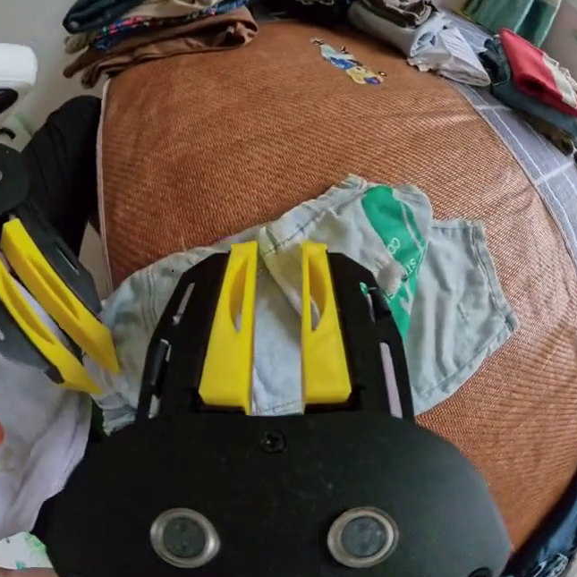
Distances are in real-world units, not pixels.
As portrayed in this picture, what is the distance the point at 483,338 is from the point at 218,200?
40.7 centimetres

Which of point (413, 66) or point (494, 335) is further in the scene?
point (413, 66)

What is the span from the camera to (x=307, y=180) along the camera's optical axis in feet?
1.043

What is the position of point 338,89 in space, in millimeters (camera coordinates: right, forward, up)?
(97, 378, 378)

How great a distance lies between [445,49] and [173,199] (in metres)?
0.791

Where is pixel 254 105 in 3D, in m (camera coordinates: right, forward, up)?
(-0.059, 0.344, 0.301)

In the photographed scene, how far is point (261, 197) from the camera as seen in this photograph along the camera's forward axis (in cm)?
30.5

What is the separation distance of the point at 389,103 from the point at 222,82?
12.98 inches

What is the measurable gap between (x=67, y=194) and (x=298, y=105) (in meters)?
0.480

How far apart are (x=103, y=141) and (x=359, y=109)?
473 millimetres

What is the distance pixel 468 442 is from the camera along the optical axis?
0.865 feet

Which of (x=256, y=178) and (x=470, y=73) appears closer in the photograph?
(x=256, y=178)

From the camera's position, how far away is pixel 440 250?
0.307 meters

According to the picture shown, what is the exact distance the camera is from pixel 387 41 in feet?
1.432

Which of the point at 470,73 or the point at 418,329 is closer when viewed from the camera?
the point at 418,329

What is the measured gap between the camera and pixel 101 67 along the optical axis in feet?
1.121

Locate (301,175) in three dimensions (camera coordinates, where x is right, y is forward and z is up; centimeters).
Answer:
(1.7, 31.8, 15.2)

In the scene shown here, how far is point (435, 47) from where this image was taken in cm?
40.9

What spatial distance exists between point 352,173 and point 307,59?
339 mm

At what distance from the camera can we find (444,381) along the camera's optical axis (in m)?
0.271

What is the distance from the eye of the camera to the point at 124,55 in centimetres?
34.5
